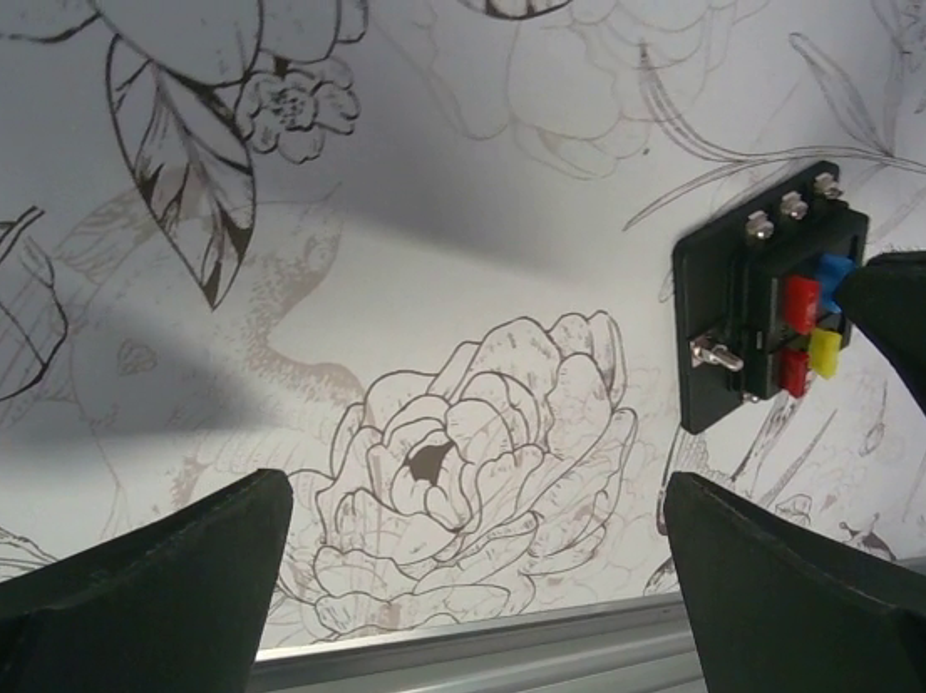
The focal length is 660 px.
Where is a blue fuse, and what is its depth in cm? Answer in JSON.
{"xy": [833, 268], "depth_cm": 21.0}
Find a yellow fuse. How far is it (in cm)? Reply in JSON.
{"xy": [824, 343], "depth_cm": 22.9}
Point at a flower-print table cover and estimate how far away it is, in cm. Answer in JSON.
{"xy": [344, 243], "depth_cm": 15.1}
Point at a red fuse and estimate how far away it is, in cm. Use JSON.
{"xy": [802, 292], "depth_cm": 20.6}
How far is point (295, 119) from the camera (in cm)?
13.3
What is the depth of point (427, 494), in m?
0.206
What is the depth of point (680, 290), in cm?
21.3
